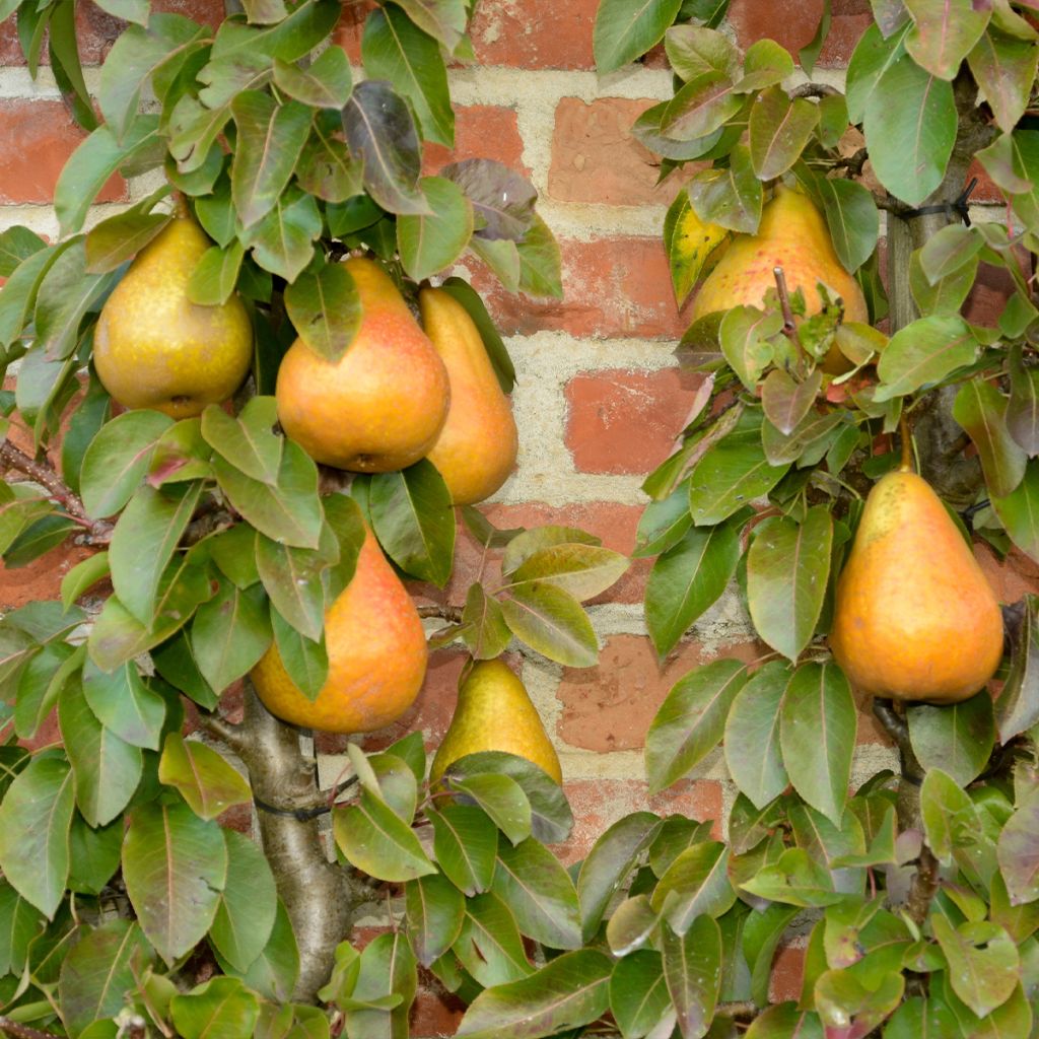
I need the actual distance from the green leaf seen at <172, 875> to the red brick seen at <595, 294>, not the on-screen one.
About 46.7 cm.
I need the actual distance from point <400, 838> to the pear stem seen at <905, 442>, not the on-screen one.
About 33.1 cm.
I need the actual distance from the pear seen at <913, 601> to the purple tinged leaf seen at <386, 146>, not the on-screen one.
About 34.0 cm.
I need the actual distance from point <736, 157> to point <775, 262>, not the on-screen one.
About 6.1 cm.
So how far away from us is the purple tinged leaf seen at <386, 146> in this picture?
About 108.3 cm.
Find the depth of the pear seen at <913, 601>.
About 111.2 cm.
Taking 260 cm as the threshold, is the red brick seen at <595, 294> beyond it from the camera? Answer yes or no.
No.
